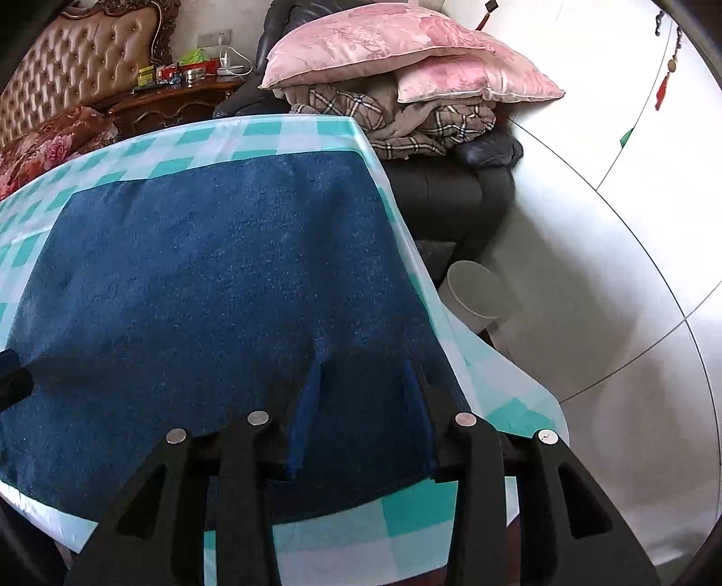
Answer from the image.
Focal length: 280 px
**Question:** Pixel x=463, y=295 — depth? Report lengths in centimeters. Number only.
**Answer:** 86.7

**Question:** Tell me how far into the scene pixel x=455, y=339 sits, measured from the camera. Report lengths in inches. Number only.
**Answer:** 7.4

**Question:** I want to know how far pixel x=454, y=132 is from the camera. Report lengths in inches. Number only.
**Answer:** 24.8

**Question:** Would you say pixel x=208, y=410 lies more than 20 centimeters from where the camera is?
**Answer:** no

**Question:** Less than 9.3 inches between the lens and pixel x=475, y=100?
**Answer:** no

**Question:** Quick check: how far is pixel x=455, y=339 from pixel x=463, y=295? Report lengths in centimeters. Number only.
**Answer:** 72.6

